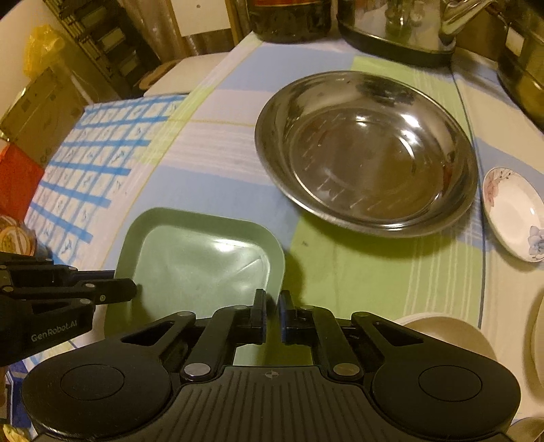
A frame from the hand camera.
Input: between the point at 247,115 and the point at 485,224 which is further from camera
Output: The point at 247,115
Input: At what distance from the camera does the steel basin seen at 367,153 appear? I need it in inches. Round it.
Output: 9 inches
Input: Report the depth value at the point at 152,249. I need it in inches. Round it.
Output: 7 inches
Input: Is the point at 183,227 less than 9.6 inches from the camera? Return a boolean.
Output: True
